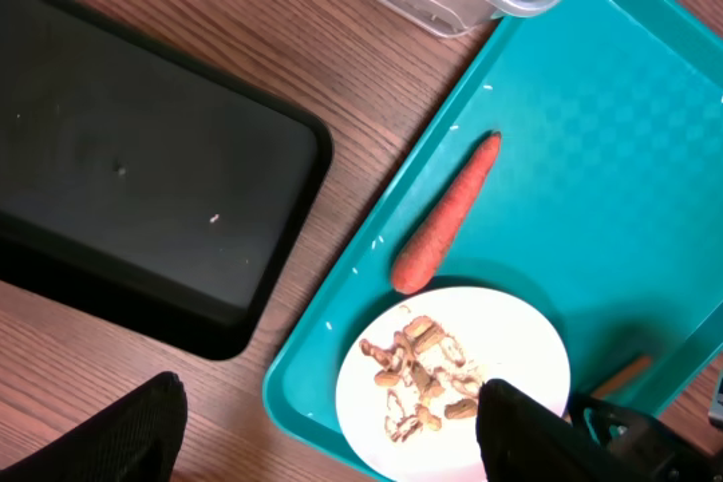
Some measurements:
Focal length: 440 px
* **hand lateral shift for the black tray seen at <115, 182> (millimeters; use signs: + is right):** -157
* **the carrot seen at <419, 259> lateral side relative to the gripper:** right
* **gripper advance to level with the black tray seen at <115, 182> (millimeters):** 228
